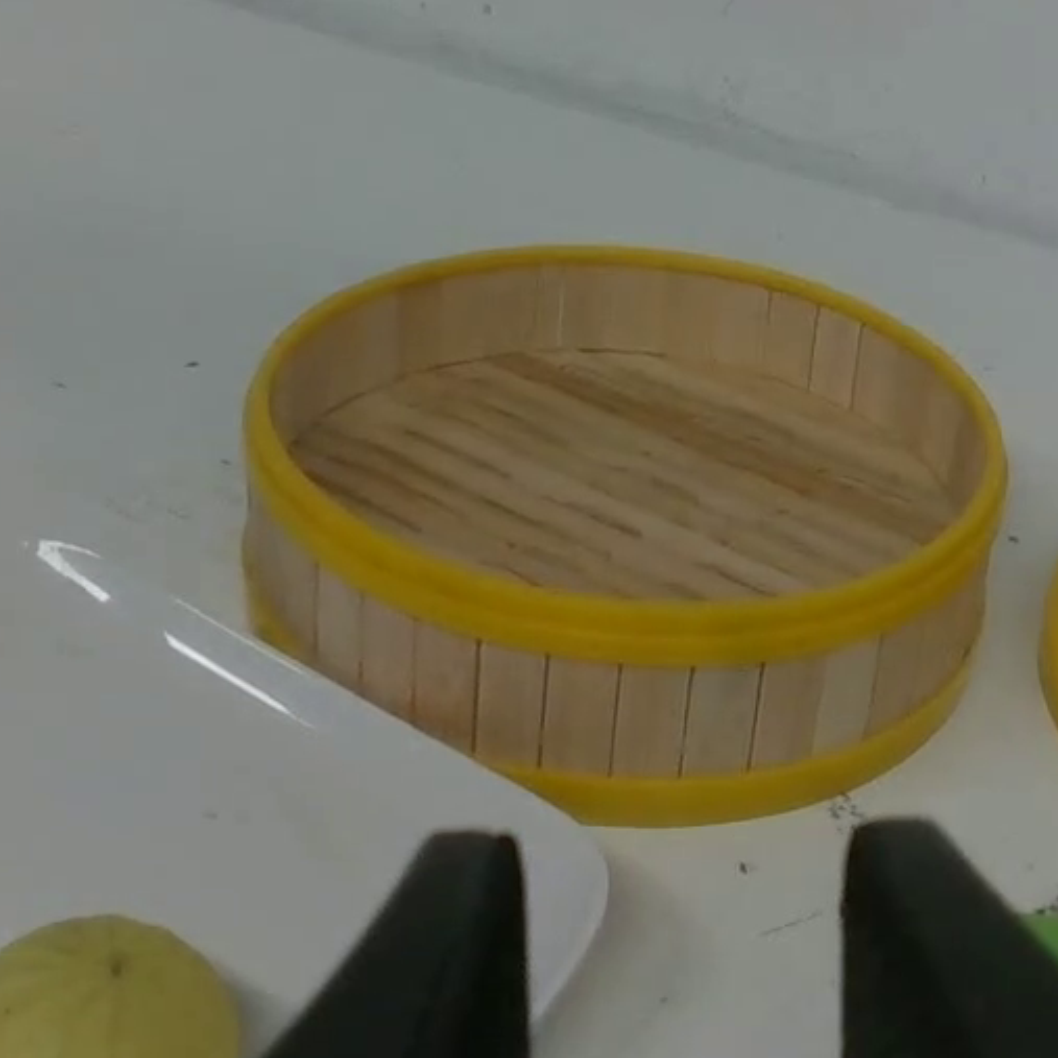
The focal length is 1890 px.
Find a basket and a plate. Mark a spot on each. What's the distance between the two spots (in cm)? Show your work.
Basket: pixel (627, 466), depth ≈ 59.4 cm
Plate: pixel (15, 752), depth ≈ 48.9 cm
Difference in the image plane ≈ 17.5 cm
Depth difference = 59.4 - 48.9 = 10.5 cm
Straight-line distance = √(difference in the image plane² + depth difference²) = √(17.5² + 10.5²) = 20.4 cm
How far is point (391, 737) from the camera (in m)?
0.483
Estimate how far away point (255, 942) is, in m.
0.439
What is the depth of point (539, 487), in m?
0.576
